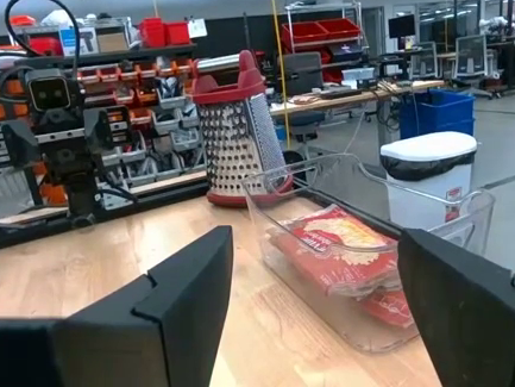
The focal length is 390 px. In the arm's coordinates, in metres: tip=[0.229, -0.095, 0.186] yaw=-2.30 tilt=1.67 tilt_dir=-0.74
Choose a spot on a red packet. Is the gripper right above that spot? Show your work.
Red packet: pixel (350, 273)
Where the gripper would land: below the picture
Error right in the picture ≈ 0.041 m
Error up in the picture ≈ 0.233 m
Picture right, in the arm's axes = (cos(yaw), sin(yaw)) = (cos(-2.30), sin(-2.30)) = (-0.666, -0.746)
Picture up, in the arm's axes = (-sin(yaw), cos(yaw)) = (0.746, -0.666)
Move = error right × picture right + error up × picture up = 0.041 × (-0.666, -0.746) + 0.233 × (0.746, -0.666) = (0.147, -0.186) m
New position = tip + move = (0.229, -0.095) + (0.147, -0.186) = (0.376, -0.281) m
Length of the move = √(0.147² + (-0.186)²) = 0.237 m
Lined up (within 0.02 m)? 0.237 ≥ 0.02, so no
